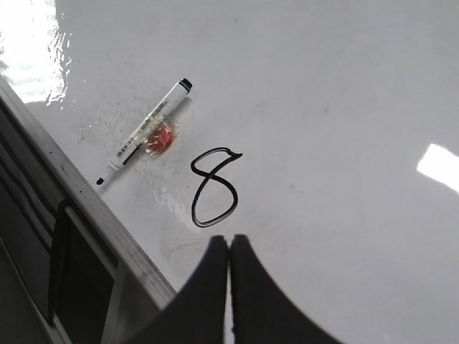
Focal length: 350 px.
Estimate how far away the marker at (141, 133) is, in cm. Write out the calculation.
Physical size ≈ 14.6 cm
Opposite edges: (97, 184), (188, 81)
Apparent size = sqrt((188 - 97)^2 + (184 - 81)^2) = 137 px
Distance from the camera = focal length * physical size / apparent size = 350 * 14.6 / 137 = 37.3 cm
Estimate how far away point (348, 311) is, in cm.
24.8
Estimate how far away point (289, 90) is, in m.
0.342
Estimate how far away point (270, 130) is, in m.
0.331
